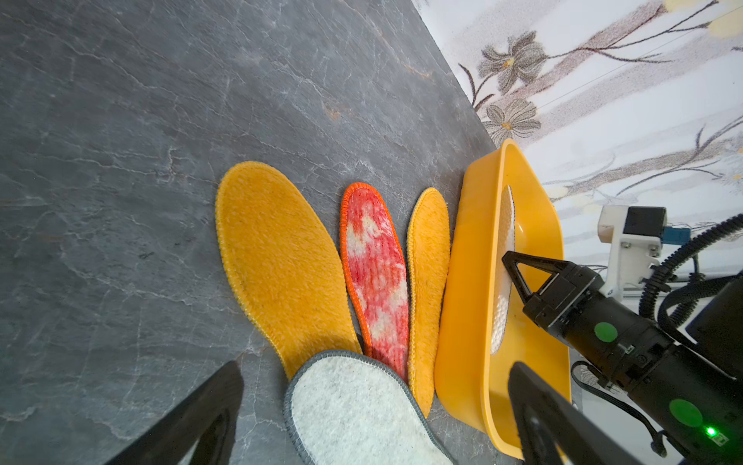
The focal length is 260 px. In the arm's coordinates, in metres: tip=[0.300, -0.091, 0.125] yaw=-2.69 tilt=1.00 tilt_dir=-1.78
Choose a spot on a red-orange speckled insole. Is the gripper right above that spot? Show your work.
Red-orange speckled insole: pixel (376, 274)
Spot straight below the gripper: (263, 343)
Offset right in the picture ≈ 0.094 m
Offset up in the picture ≈ 0.048 m
Picture right, in the arm's axes = (cos(yaw), sin(yaw)) = (cos(-2.69), sin(-2.69)) = (-0.900, -0.436)
Picture up, in the arm's axes = (-sin(yaw), cos(yaw)) = (0.436, -0.900)
Move = offset right * picture right + offset up * picture up = 0.094 * (-0.900, -0.436) + 0.048 * (0.436, -0.900) = (-0.064, -0.084) m
New position = tip + move = (0.300, -0.091) + (-0.064, -0.084) = (0.236, -0.175) m
Distance to move = sqrt((-0.064)^2 + (-0.084)^2) = 0.106 m
Lined up (within 0.02 m)? 0.106 >= 0.02, so no
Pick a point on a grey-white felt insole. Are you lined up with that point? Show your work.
Grey-white felt insole: pixel (358, 410)
Spot straight below the gripper: (263, 343)
Offset right in the picture ≈ 0.066 m
Offset up in the picture ≈ -0.048 m
Picture right, in the arm's axes = (cos(yaw), sin(yaw)) = (cos(-2.69), sin(-2.69)) = (-0.900, -0.436)
Picture up, in the arm's axes = (-sin(yaw), cos(yaw)) = (0.436, -0.900)
Move = offset right * picture right + offset up * picture up = 0.066 * (-0.900, -0.436) + (-0.048) * (0.436, -0.900) = (-0.080, 0.014) m
New position = tip + move = (0.300, -0.091) + (-0.080, 0.014) = (0.220, -0.077) m
Distance to move = sqrt((-0.080)^2 + 0.014^2) = 0.081 m
Lined up (within 0.02 m)? 0.081 >= 0.02, so no
